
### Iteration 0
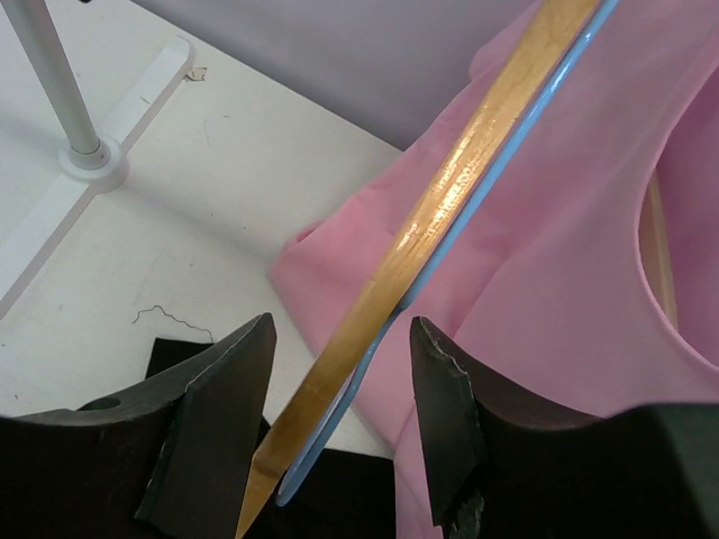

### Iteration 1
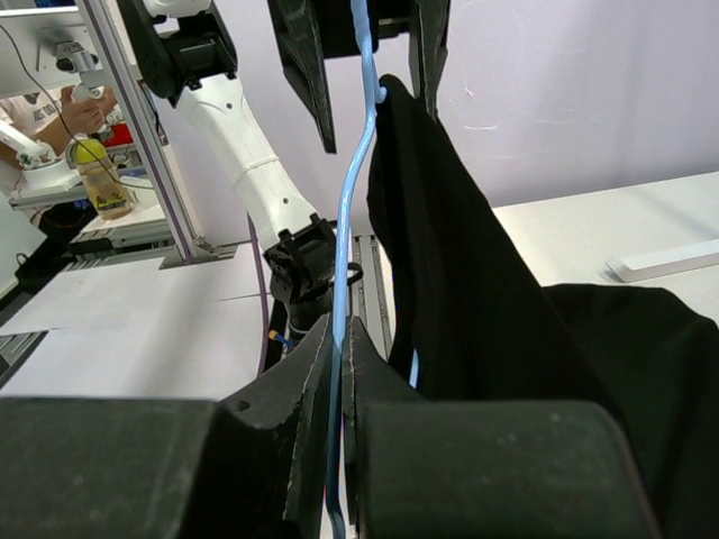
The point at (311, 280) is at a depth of 0.503 m.
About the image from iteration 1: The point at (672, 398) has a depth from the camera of 0.401 m.
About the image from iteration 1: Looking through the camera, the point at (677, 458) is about 0.354 m away.
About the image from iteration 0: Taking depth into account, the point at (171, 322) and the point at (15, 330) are 0.130 m apart.
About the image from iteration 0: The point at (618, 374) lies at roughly 0.198 m from the camera.
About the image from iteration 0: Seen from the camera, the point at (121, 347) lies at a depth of 0.402 m.
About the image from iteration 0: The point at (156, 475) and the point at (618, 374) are 0.200 m apart.
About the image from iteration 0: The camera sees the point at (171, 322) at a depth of 0.420 m.
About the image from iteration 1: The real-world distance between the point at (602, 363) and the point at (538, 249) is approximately 0.258 m.
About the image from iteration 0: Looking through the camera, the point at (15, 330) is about 0.385 m away.
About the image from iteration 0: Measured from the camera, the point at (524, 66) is 0.119 m away.
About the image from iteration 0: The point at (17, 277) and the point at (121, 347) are 0.107 m apart.
